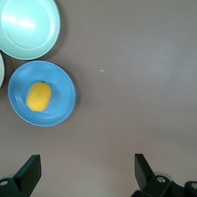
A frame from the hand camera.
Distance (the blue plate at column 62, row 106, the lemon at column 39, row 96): 8.5 centimetres
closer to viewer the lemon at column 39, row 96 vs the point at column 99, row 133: The lemon at column 39, row 96
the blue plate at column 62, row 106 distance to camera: 48.6 centimetres
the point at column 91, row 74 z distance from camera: 47.2 centimetres
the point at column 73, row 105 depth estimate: 46.8 centimetres
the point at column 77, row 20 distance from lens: 43.6 centimetres
